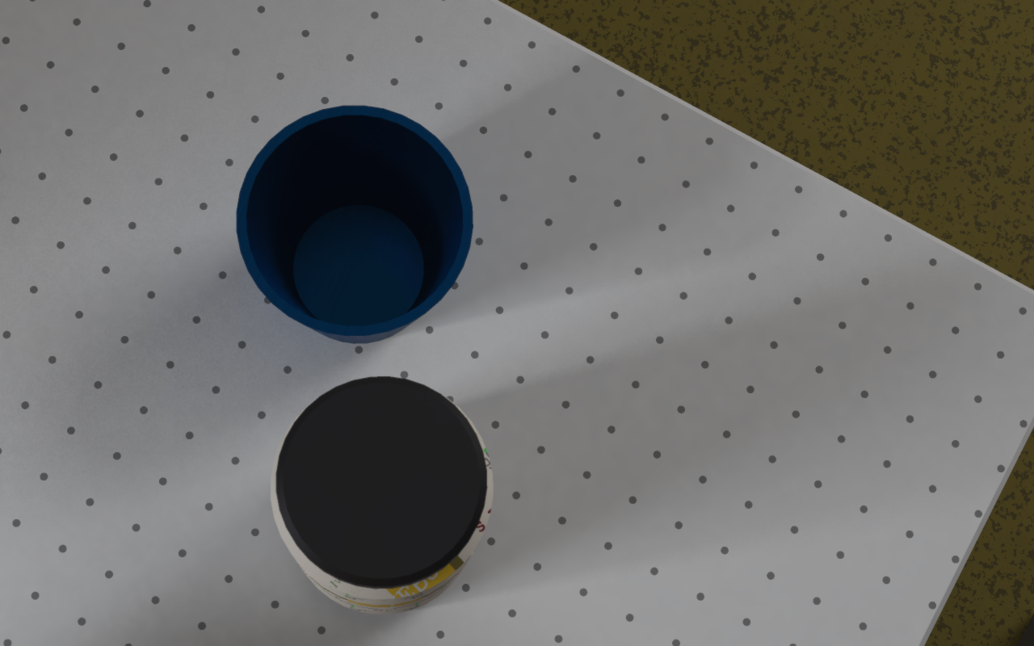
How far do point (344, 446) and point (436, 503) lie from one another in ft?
0.093

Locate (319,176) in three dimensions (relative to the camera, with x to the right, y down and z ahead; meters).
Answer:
(-0.062, -0.046, 0.679)

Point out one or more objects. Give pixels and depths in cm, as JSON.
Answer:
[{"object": "cup", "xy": [355, 222], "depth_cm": 71.1}]

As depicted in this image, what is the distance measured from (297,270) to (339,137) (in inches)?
2.63

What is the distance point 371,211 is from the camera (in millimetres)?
712

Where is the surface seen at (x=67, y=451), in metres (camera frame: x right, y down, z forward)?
(-0.145, 0.042, 0.697)

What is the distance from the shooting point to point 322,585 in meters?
0.604

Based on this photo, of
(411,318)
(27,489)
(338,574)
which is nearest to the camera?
(338,574)

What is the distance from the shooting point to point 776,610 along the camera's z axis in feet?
2.301

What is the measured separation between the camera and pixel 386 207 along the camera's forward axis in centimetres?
70.9

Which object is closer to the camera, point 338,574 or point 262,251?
point 338,574

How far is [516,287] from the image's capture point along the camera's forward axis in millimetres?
715

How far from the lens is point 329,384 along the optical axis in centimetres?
70.5

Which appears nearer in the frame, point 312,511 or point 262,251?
point 312,511

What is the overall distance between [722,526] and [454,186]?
15.1 centimetres

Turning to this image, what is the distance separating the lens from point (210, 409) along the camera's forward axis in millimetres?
702

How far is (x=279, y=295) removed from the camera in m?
0.635

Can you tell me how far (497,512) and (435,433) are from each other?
14.0 centimetres
